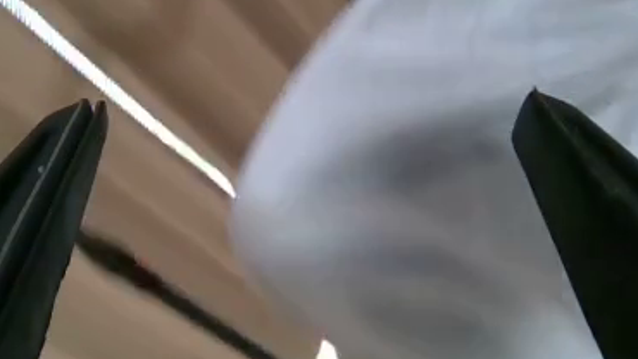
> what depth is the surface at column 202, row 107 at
The depth is 84.6 cm.
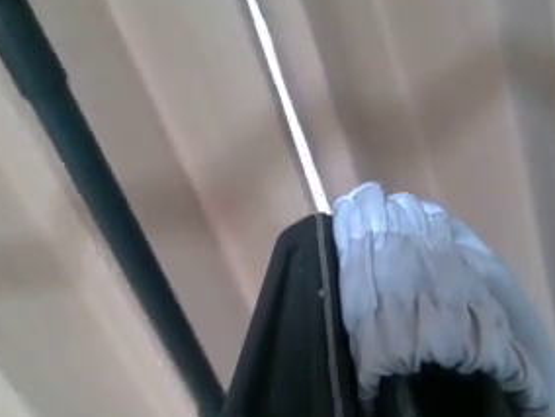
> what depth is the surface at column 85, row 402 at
The depth is 74.5 cm.
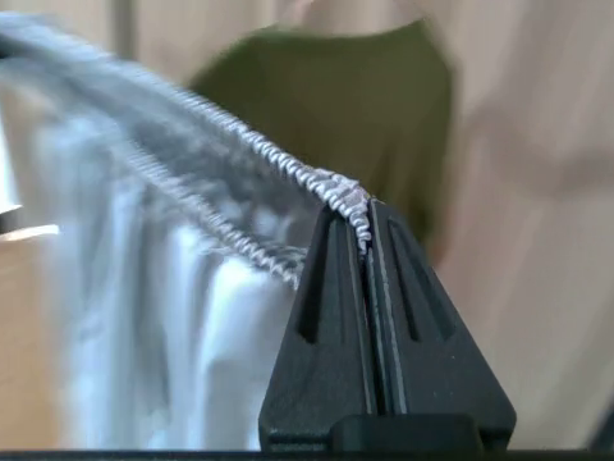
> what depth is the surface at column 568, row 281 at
The depth is 62.1 cm.
